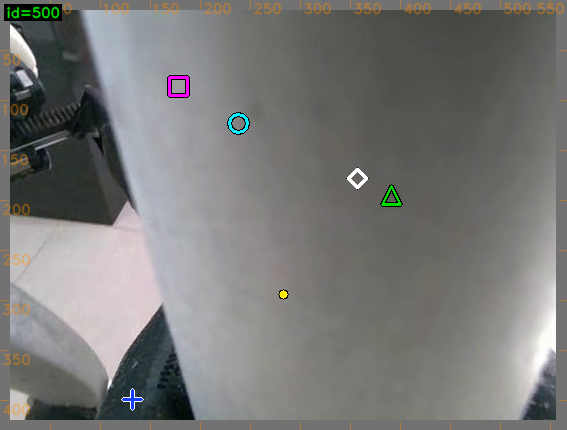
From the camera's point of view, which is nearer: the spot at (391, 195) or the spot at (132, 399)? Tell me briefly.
Closer: the spot at (391, 195)
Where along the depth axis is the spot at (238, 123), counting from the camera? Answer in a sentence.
Its depth is about 40 millimetres.
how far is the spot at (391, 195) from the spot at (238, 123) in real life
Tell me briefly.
Approximately 16 millimetres.
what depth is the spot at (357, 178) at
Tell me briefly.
Roughly 40 millimetres.
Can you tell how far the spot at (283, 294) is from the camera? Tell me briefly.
48 millimetres or so.
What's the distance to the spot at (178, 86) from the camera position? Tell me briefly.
Approximately 40 millimetres.
